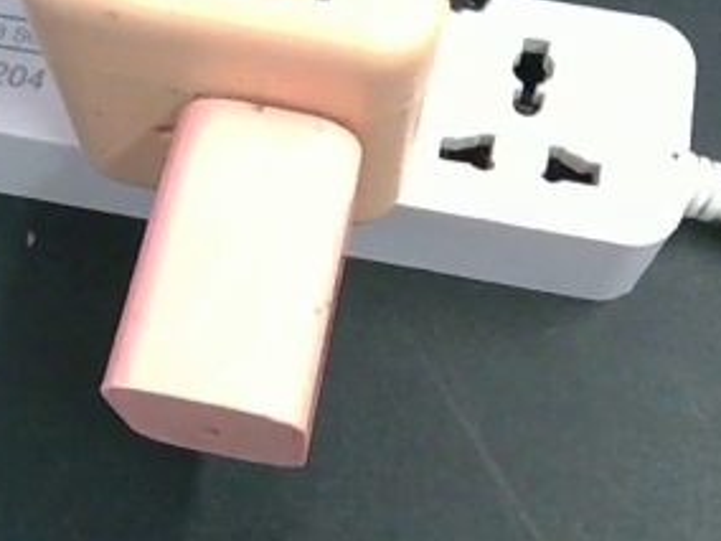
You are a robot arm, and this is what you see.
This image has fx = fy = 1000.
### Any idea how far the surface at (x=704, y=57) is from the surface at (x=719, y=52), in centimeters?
About 0.4 cm apart.

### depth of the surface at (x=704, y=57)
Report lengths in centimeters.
Roughly 22.7 cm.

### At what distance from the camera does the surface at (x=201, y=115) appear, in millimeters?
The depth is 134 mm.

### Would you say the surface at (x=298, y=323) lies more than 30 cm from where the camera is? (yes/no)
No.

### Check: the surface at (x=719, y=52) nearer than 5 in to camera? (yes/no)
No.

